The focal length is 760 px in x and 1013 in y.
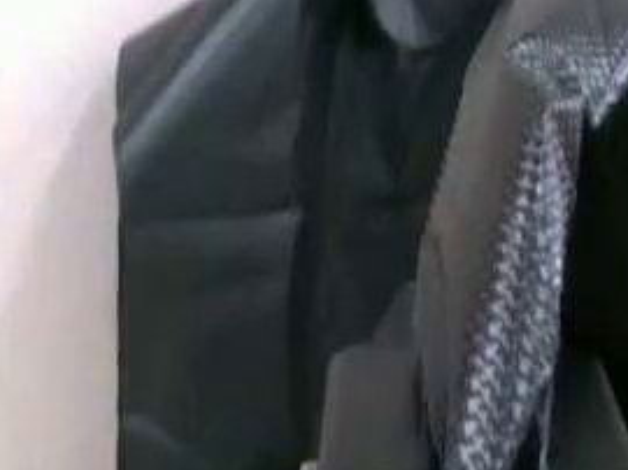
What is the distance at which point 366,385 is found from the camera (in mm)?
121

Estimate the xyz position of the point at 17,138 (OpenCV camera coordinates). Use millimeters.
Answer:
(-128, -30, 346)

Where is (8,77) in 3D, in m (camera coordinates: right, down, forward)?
(-0.129, -0.049, 0.342)

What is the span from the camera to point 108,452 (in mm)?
373

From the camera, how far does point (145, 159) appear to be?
0.310 metres

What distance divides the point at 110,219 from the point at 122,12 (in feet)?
0.229

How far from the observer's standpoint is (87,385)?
0.365 m

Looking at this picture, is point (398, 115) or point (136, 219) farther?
point (398, 115)

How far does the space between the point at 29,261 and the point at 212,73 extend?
0.107m

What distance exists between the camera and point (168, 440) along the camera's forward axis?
0.327 meters

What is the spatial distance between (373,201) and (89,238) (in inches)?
5.26

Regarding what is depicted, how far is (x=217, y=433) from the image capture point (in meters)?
0.337

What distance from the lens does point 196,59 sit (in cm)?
32.5

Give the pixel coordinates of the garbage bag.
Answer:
(494, 350)

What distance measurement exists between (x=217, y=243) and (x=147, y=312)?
3.6 centimetres

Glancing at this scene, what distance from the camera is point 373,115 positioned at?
1.236 ft
